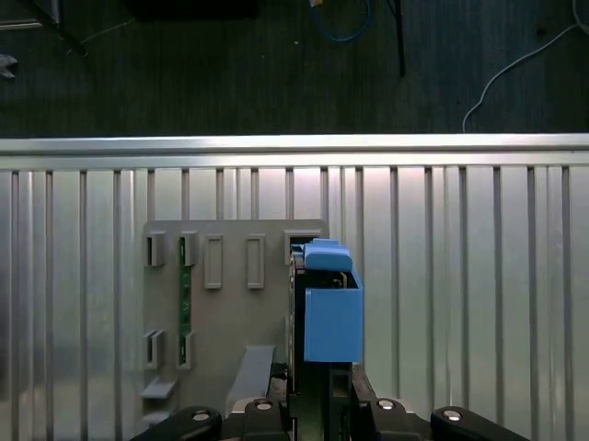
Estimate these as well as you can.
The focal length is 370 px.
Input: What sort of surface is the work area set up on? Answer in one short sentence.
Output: It is set up on a silvery metal table with a grooved top.
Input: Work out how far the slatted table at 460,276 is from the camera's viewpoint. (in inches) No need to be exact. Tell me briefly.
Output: Close to 16 inches.
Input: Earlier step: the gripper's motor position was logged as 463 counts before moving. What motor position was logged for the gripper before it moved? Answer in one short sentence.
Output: The logged motor position was 463 counts.
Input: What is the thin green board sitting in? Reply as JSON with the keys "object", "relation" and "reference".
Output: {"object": "thin green board", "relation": "in", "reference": "grey fixture"}
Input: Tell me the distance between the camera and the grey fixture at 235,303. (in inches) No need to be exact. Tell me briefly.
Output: The camera is 16 inches from the grey fixture at 235,303.
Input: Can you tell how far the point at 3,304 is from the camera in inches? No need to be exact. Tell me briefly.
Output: 16 inches from the camera.
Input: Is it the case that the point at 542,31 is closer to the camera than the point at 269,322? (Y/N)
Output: N.
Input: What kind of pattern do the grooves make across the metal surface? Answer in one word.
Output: Stripes
